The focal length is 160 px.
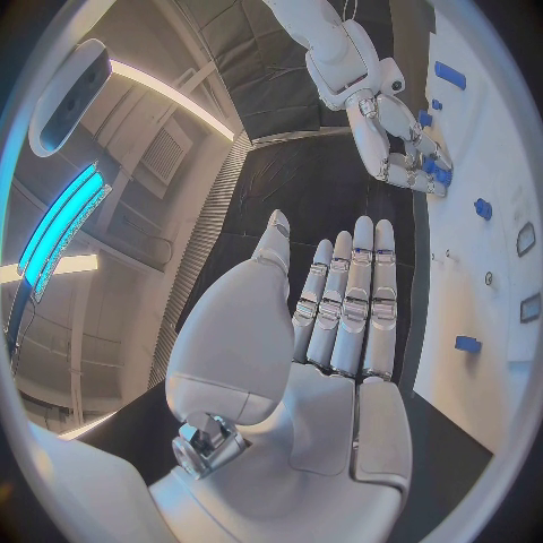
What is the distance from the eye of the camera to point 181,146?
1513 mm

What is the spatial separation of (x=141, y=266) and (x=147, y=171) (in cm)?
88.7

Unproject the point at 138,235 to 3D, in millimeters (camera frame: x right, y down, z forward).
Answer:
(-1570, -347, 1346)

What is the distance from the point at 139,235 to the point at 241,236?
138.2cm

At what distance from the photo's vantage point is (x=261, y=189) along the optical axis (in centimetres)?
107.0

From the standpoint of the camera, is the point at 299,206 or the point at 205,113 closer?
the point at 299,206

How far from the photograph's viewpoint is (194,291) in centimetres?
112.9

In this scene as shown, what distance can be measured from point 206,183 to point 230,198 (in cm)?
57.6

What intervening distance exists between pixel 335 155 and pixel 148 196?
1.949m

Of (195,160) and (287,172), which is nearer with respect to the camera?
(287,172)

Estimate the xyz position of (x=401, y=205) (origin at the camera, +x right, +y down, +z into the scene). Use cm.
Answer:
(64.4, -27.5, 58.6)

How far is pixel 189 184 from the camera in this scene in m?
1.641

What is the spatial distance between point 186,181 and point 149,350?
66.72 inches

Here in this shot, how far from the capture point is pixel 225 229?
114.5 cm

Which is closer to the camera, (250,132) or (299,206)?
(299,206)

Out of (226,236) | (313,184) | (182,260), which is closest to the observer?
(313,184)

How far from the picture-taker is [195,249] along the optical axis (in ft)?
4.267

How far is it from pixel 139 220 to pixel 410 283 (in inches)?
92.56

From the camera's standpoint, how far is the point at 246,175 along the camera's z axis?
1.216 meters

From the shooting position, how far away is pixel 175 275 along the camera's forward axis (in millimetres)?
1355

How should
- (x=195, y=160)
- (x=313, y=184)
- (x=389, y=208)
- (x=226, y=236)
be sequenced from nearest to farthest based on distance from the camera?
(x=389, y=208) < (x=313, y=184) < (x=226, y=236) < (x=195, y=160)

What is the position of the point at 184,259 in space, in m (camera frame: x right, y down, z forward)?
(-0.873, -0.107, 1.352)

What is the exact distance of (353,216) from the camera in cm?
69.9
